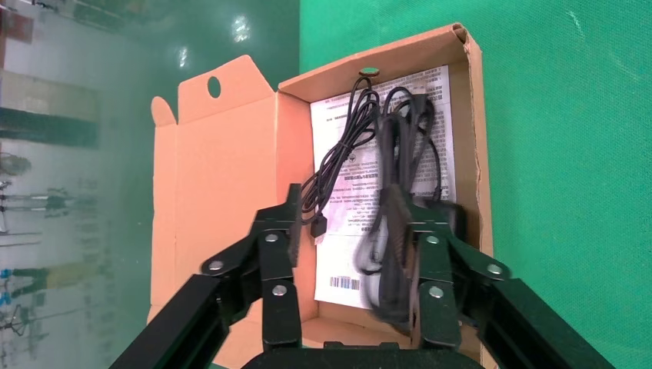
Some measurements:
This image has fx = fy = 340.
Estimate how far from the lens the white leaflet seen at <346, 254> is. Report lengths in cm.
30.4 cm or so.
How far into the scene is point <433, 334>, counting from the camera (cm)?
I'd estimate 8.1 cm.
Estimate the distance between the camera and point <167, 134>. Report lengths in cm.
Roughly 47.1 cm from the viewpoint.
